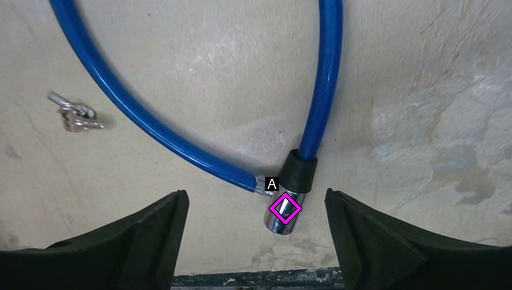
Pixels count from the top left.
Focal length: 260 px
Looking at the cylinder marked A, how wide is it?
0.022 meters
